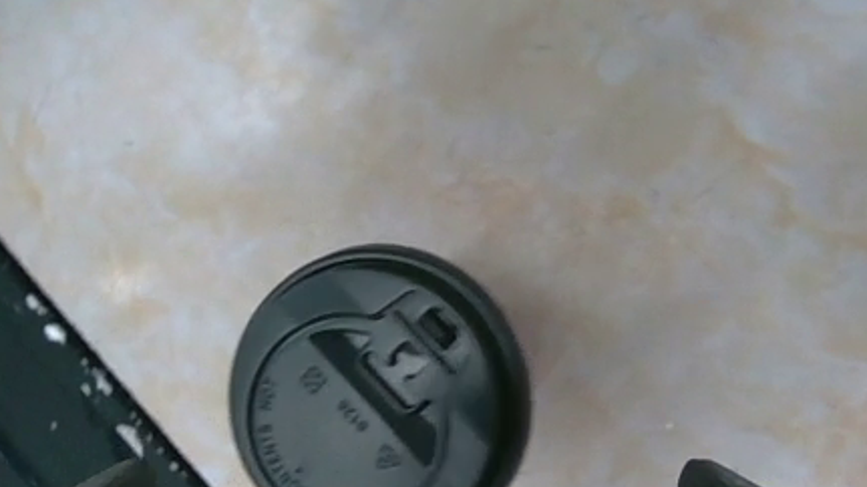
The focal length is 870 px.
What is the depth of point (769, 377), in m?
0.332
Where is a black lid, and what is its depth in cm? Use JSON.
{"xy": [379, 397], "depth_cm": 24.4}
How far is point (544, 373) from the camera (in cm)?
35.1
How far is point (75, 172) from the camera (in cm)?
39.4
